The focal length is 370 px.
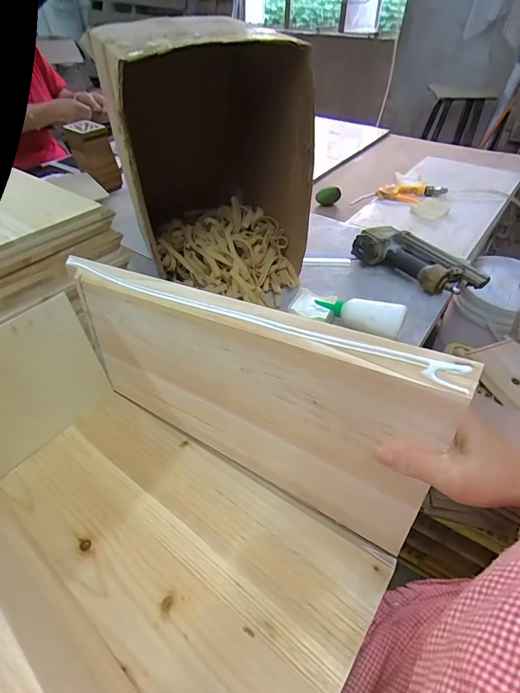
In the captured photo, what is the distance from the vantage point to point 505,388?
1.00 m

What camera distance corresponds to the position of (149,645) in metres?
0.34

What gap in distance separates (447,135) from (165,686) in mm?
2629

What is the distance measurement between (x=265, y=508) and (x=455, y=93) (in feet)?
8.55

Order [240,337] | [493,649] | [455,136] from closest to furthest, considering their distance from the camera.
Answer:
[493,649], [240,337], [455,136]

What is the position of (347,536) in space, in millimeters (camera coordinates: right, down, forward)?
(95, 206, 404)

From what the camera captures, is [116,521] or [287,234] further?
[287,234]

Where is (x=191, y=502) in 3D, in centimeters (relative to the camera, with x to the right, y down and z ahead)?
(-8.0, 18.0, 43.0)

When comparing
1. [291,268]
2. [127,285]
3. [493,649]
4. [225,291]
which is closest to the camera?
[493,649]

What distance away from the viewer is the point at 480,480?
10.70 inches

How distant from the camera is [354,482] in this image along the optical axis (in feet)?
1.18

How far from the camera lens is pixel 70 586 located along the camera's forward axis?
371mm

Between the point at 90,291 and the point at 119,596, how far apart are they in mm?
326

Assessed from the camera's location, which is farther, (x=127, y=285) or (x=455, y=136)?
(x=455, y=136)

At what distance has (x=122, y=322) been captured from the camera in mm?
441

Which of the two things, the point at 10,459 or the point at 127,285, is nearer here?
the point at 127,285

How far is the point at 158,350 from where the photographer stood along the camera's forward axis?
1.406 ft

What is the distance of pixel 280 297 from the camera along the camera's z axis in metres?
0.71

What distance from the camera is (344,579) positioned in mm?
373

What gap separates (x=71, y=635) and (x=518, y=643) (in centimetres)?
36.2

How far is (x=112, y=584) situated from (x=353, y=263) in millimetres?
693

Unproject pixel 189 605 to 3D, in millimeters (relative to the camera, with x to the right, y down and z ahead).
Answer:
(-69, 251, 360)

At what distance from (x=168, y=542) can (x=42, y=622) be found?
0.13 metres
